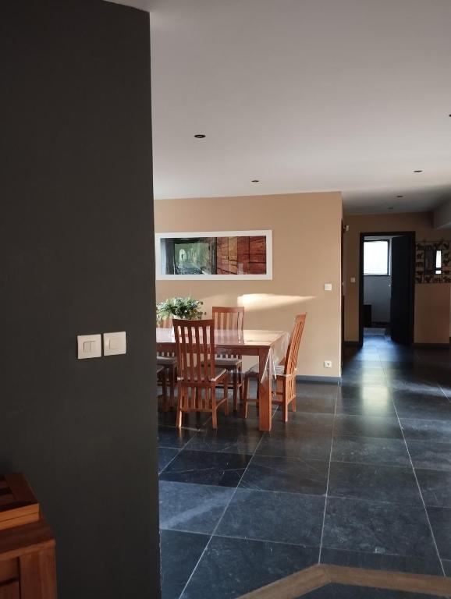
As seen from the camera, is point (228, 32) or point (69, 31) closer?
point (69, 31)

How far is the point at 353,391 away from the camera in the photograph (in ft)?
19.4

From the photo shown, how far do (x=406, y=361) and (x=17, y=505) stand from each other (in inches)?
284

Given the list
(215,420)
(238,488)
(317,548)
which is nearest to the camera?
(317,548)

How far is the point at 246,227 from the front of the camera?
6.59 metres

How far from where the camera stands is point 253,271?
662cm

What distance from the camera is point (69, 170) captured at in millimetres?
1811

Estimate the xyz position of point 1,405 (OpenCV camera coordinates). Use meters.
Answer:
(-0.76, 0.36, 1.70)

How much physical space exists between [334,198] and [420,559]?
181 inches

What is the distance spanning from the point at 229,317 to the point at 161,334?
61.2 inches

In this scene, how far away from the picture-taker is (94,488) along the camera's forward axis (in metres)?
1.91

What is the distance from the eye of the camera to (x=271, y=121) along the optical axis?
11.1 ft

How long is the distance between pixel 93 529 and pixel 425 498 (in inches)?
85.8

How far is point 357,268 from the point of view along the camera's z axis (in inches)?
366

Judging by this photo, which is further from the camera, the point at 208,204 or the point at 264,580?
the point at 208,204

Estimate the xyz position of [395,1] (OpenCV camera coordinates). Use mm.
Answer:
(649, -1134, 1905)

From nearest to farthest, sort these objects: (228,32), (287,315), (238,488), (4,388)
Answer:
(4,388) < (228,32) < (238,488) < (287,315)

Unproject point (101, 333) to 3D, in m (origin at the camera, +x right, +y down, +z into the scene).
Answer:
(-0.47, 0.13, 1.91)

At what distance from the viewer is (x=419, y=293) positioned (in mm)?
9133

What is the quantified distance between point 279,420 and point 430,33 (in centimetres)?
353

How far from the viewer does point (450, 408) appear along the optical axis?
16.8 feet

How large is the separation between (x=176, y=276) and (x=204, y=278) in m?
0.40
